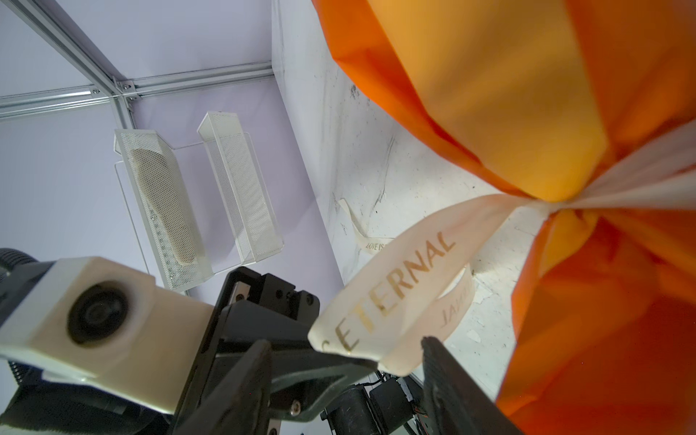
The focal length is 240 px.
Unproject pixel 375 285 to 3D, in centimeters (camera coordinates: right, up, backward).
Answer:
(1.2, -2.7, -9.4)

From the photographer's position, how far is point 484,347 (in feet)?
0.72

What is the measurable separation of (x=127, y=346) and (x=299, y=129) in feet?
1.89

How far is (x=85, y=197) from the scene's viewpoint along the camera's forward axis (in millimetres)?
573

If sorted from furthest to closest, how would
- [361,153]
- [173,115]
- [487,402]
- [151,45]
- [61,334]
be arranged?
[173,115] > [151,45] > [361,153] > [61,334] > [487,402]

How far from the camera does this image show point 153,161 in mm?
509

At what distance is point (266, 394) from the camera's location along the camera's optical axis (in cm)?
8.7

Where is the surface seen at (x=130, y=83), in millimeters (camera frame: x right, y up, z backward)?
(-526, 295, -602)

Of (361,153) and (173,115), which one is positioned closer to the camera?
(361,153)

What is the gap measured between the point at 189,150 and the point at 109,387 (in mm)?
653

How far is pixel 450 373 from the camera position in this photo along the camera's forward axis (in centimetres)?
7.2

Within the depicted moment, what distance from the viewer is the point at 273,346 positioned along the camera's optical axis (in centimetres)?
11.6

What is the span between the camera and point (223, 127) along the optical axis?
21.28 inches

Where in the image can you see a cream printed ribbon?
(407, 271)

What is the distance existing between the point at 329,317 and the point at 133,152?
0.58 meters

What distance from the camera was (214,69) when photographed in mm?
661

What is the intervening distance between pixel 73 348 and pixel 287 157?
0.67 m

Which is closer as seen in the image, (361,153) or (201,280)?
(361,153)
